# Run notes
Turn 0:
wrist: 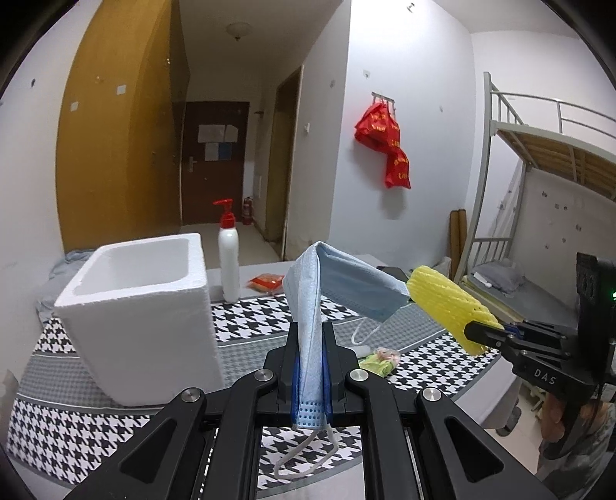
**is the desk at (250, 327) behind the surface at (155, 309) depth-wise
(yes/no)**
yes

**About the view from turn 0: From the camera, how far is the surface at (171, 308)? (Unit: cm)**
18.6 cm

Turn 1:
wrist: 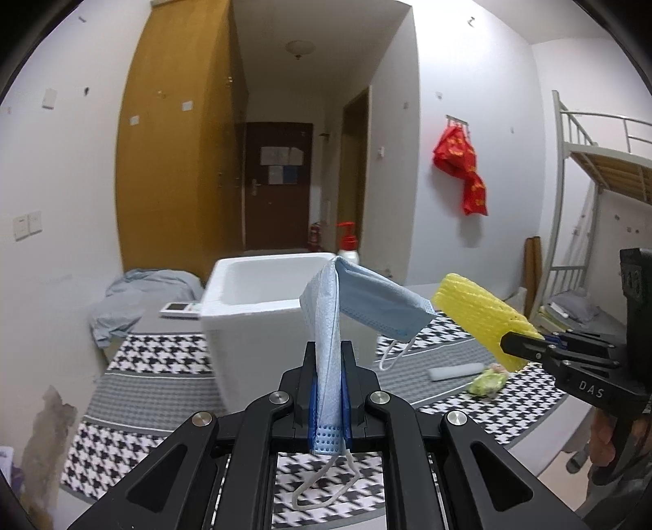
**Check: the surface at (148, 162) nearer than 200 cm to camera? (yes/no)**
yes

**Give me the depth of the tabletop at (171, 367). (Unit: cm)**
33.7 cm

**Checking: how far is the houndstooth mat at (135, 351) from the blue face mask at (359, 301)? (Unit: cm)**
44.9 cm

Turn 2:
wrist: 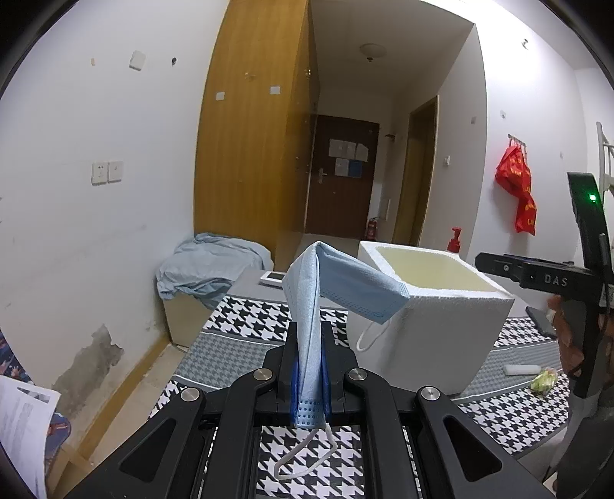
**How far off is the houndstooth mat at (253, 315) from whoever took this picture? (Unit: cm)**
42.2 cm

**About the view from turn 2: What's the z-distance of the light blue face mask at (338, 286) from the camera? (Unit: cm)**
13.9 cm

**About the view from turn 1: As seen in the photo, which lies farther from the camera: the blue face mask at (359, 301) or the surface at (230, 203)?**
the surface at (230, 203)

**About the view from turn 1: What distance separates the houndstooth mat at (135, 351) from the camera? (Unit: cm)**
35.3 cm

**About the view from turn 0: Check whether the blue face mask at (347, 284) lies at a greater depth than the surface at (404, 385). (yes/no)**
no

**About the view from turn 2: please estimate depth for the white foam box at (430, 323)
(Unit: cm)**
20.5 cm

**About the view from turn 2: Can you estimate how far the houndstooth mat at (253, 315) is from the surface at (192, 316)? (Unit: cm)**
86.7 cm

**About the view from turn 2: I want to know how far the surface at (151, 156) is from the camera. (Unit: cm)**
87.8 cm

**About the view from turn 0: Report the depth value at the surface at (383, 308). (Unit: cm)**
15.6 cm

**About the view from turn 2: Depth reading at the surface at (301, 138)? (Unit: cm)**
205.8 cm

